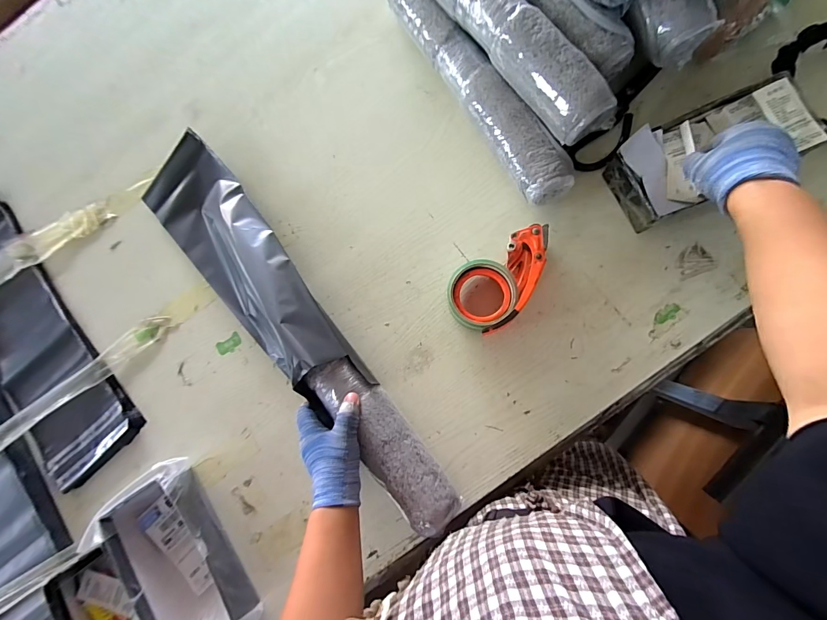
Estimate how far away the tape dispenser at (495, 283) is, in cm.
48.2
